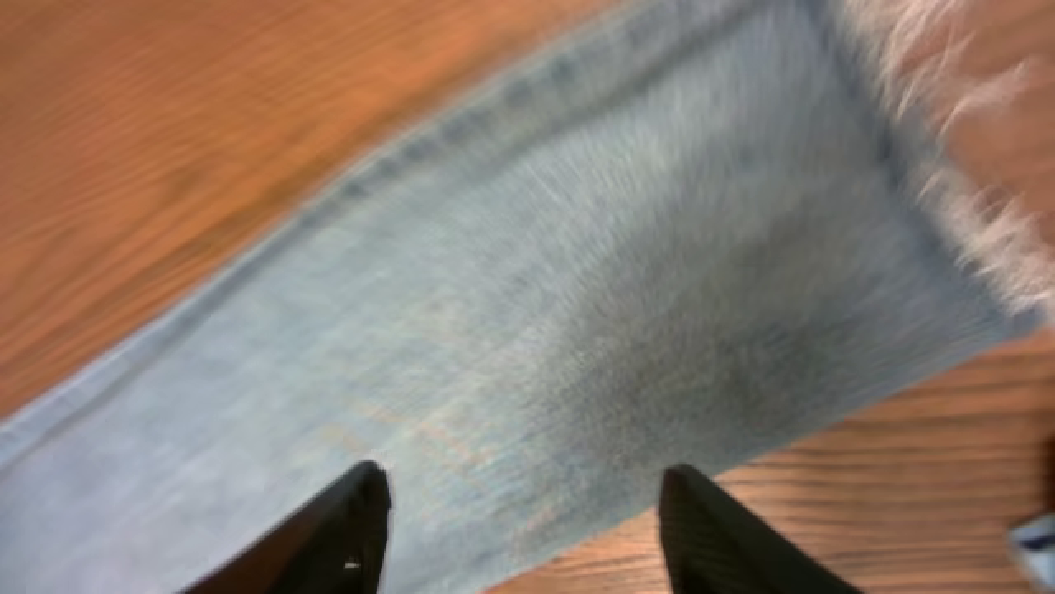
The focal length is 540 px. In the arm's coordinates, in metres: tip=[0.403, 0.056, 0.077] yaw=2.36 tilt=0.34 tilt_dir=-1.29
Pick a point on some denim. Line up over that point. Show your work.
Denim: pixel (628, 273)
Spot straight below the gripper: (607, 326)
Error right in the picture ≈ 0.006 m
Error up in the picture ≈ 0.019 m
Picture right, in the arm's axes = (cos(yaw), sin(yaw)) = (cos(2.36), sin(2.36)) = (-0.710, 0.704)
Picture up, in the arm's axes = (-sin(yaw), cos(yaw)) = (-0.704, -0.710)
Move = error right × picture right + error up × picture up = 0.006 × (-0.710, 0.704) + 0.019 × (-0.704, -0.710) = (-0.018, -0.009) m
Goal = tip + move = (0.403, 0.056) + (-0.018, -0.009) = (0.385, 0.047) m
Length of the move = √((-0.018)² + (-0.009)²) = 0.02012 m
Lined up before moving (within 0.02 m)? 0.02012 ≥ 0.02, so no
